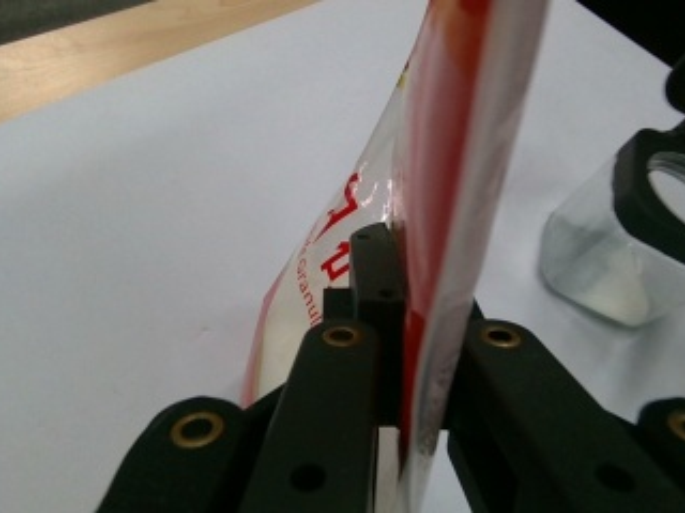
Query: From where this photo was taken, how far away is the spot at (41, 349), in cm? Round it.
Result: around 20 cm
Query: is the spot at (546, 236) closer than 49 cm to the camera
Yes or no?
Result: yes
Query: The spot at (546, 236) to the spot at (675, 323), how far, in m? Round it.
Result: around 0.10 m
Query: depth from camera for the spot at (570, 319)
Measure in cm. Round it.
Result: around 28 cm
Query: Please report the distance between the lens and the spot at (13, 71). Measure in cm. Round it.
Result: around 28 cm
